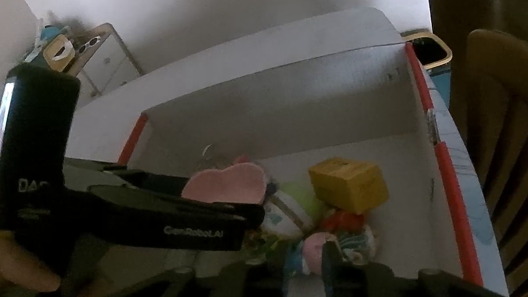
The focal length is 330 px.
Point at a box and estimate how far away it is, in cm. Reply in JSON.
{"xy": [352, 186], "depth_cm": 21.4}
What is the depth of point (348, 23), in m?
0.493
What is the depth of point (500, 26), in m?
1.559
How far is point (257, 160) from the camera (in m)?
0.355
